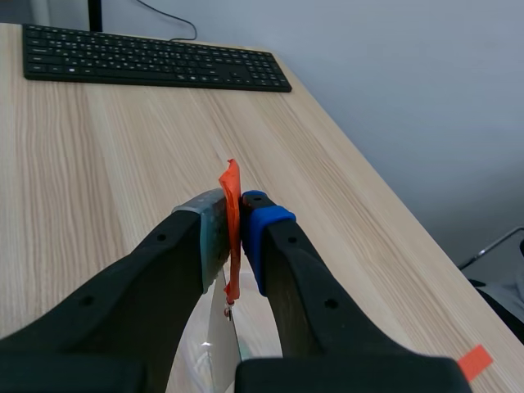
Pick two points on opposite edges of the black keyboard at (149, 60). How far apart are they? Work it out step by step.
Actual size ≈ 40.9 cm
Edges: (23, 51), (281, 70)
Apparent size = √((281 - 23)² + (70 - 51)²) = 259 px
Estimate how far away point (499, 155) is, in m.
0.722
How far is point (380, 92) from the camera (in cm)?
69.9
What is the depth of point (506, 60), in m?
0.603
